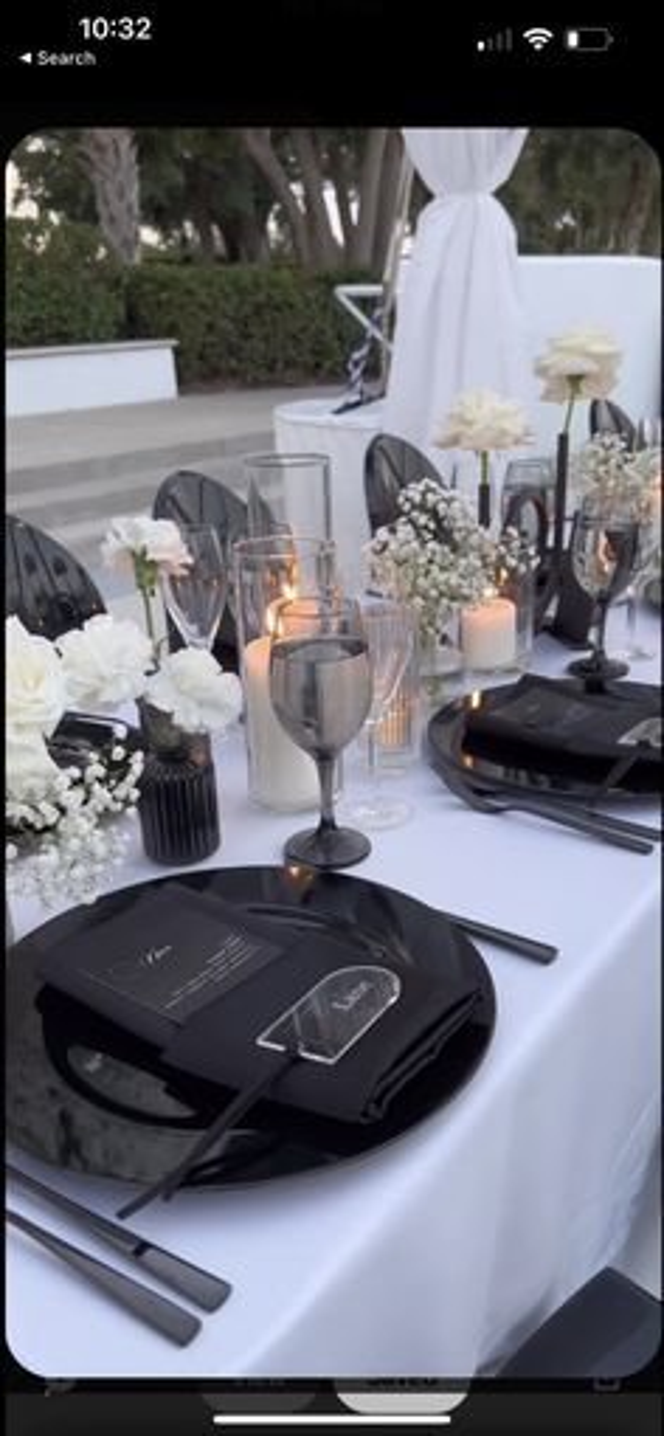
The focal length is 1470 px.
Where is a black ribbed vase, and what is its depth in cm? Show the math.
Location: (178, 792)
Endpoints: (164, 713), (184, 863)
Apparent span = √((184 - 164)² + (863 - 713)²) = 151 px
Physical span ≈ 11.9 cm
Depth = focal length · physical span / apparent span = 1470 · 11.9 / 151 = 115.8 cm
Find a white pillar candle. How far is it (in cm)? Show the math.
Location: (274, 741)
Endpoints: (249, 643), (294, 809)
Apparent span = √((294 - 249)² + (809 - 643)²) = 172 px
Physical span ≈ 14.5 cm
Depth = focal length · physical span / apparent span = 1470 · 14.5 / 172 = 123.9 cm
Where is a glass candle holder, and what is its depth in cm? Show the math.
Location: (257, 632)
Endpoints: (274, 809), (277, 536)
Apparent span = √((277 - 274)² + (809 - 536)²) = 273 px
Physical span ≈ 23.9 cm
Depth = focal length · physical span / apparent span = 1470 · 23.9 / 273 = 128.7 cm
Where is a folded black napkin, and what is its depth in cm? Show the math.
Location: (249, 989)
Endpoints: (52, 950), (445, 1040)
Apparent span = √((445 - 52)² + (1040 - 950)²) = 403 px
Physical span ≈ 25.0 cm
Depth = focal length · physical span / apparent span = 1470 · 25.0 / 403 = 91.2 cm
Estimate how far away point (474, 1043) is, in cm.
89.6
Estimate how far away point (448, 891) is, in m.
1.076
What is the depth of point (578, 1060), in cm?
97.6
